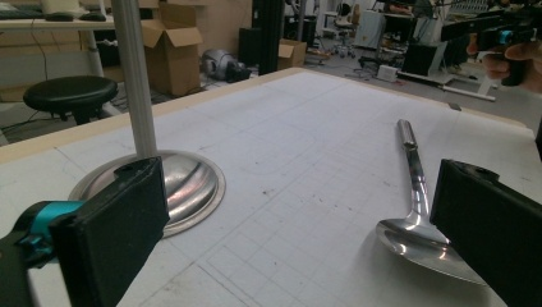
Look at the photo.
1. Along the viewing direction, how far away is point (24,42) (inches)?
In this image, the depth of point (24,42) is roughly 56.8 in.
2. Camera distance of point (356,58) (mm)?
From where the picture was taken, point (356,58) is about 4221 mm away.
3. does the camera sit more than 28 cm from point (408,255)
No
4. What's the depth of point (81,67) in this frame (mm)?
Point (81,67) appears at a camera distance of 1665 mm.
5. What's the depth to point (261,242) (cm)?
Seen from the camera, point (261,242) lies at a depth of 23.3 cm.
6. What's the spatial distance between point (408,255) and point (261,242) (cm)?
Point (261,242) lies at a distance from point (408,255) of about 11.7 cm.
